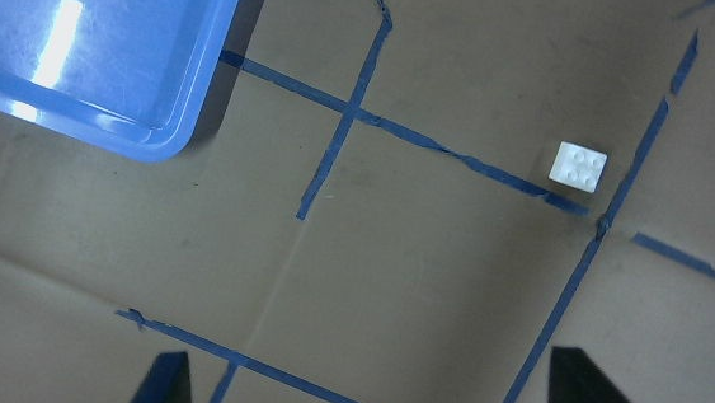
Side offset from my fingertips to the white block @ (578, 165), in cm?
Roughly 19.3 cm to the right for the white block @ (578, 165).
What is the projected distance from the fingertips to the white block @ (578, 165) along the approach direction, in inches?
About 12.4 in, forward only.
